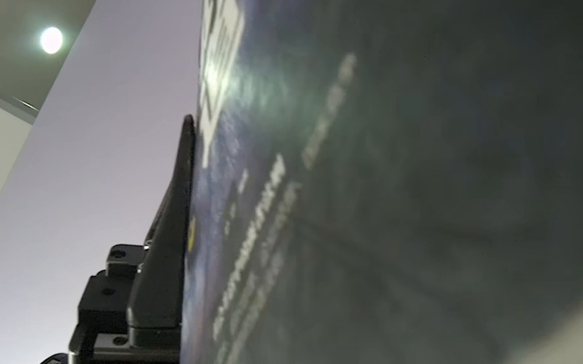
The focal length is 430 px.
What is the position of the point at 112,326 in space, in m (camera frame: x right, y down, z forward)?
(-0.081, 0.061, 0.187)

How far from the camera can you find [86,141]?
727 mm

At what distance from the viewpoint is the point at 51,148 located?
0.728 metres

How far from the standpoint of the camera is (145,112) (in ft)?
2.396

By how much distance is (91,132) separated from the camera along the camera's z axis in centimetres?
72.9

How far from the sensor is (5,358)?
2.170 ft

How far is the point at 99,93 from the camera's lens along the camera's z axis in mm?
741

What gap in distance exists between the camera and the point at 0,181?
0.914 metres

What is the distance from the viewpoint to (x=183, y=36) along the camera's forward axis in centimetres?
75.2

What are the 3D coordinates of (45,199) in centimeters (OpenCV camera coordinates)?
(-41.5, 2.9, 71.1)

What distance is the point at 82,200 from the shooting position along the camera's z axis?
0.707m

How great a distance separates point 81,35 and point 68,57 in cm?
4.2

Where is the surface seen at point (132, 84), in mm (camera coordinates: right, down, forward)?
(-271, -153, 741)
